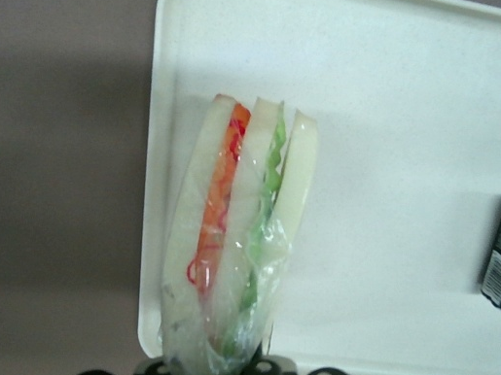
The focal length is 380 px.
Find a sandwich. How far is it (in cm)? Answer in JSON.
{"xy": [240, 213], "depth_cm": 13.3}
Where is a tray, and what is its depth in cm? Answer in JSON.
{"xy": [396, 116], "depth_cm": 22.4}
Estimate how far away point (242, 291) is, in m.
0.124
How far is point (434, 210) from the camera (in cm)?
24.8
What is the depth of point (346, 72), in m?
0.214
